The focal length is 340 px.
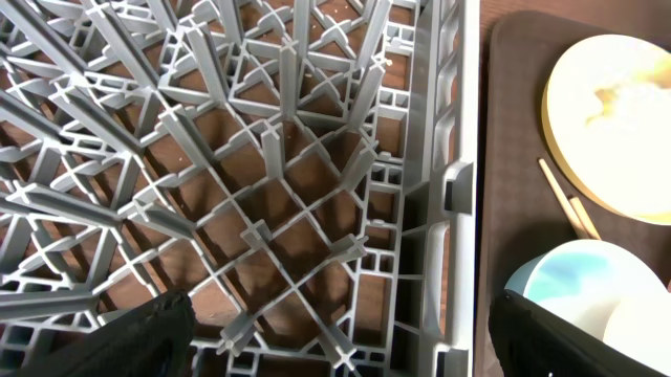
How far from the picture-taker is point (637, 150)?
1.037ft

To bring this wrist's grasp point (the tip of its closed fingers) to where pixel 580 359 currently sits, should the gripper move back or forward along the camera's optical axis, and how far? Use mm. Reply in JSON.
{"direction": "back", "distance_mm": 33}

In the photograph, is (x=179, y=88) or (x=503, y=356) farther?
(x=179, y=88)

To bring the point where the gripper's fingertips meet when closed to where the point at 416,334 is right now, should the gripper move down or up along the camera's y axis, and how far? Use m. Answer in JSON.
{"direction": "down", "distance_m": 0.054}

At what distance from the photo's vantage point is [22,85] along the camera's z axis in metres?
0.235

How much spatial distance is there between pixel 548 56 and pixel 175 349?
0.393 meters

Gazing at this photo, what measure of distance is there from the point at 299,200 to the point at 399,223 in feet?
0.251

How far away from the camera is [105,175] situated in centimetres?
24.9

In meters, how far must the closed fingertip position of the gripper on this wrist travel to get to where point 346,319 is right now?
0.152

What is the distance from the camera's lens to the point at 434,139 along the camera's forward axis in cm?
22.7

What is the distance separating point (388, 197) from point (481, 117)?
12.1cm

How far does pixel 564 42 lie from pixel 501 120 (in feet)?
0.403

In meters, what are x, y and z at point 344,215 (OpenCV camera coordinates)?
(0.004, 0.020, 0.261)

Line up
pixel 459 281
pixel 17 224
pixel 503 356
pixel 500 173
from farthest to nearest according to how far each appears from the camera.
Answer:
pixel 500 173 → pixel 17 224 → pixel 459 281 → pixel 503 356

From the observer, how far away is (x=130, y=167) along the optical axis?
240 mm

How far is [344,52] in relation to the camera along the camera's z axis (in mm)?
294

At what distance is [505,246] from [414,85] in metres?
0.152

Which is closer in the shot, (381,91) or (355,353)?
(355,353)

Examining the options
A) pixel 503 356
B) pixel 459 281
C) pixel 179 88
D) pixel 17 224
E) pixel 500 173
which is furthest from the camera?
pixel 500 173

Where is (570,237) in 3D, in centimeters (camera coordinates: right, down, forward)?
(19.8, 4.1, 28.7)

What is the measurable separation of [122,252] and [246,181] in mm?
95

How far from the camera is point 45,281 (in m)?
0.214

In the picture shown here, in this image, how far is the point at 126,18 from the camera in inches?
10.45

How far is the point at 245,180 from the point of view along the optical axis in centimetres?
26.2

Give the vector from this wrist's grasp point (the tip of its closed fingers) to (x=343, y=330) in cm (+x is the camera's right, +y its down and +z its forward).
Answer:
(0.4, 6.5, 14.3)

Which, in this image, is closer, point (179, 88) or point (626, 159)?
point (179, 88)

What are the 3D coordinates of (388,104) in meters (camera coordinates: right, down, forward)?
(0.042, -0.072, 0.290)
